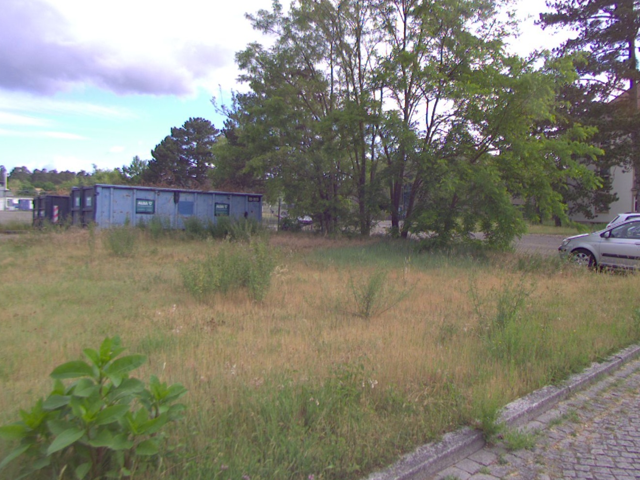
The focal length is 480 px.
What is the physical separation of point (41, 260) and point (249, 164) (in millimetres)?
6395

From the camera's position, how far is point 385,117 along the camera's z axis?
1173cm

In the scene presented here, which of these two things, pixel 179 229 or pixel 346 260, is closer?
pixel 346 260

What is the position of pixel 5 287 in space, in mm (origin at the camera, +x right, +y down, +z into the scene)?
(-4930, 716, 7686)

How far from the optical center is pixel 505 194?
44.2 ft

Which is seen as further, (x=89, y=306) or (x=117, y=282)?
(x=117, y=282)

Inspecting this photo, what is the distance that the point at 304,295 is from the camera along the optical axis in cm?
775

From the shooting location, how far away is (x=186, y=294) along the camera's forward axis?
24.6 ft

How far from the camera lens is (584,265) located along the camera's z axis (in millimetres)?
10884

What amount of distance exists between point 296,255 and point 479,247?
529cm

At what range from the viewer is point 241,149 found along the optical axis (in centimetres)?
1770

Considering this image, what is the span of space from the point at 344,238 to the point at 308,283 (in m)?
5.78

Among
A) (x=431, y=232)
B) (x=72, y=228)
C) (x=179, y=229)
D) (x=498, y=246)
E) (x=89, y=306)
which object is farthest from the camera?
(x=179, y=229)

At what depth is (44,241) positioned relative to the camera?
12683 millimetres

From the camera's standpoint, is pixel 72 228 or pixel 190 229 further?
pixel 190 229

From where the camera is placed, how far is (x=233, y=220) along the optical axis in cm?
1633

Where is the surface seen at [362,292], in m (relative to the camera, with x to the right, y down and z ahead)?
(0.63, 0.74, 7.09)

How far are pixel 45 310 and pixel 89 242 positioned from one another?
512 cm

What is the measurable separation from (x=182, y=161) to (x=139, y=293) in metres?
75.2

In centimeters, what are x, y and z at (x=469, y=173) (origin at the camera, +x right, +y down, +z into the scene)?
(367, -157, 1164)

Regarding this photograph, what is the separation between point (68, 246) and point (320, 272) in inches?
282

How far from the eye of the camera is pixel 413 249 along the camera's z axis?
1303cm

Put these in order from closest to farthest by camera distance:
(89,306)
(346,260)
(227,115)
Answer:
(89,306)
(346,260)
(227,115)
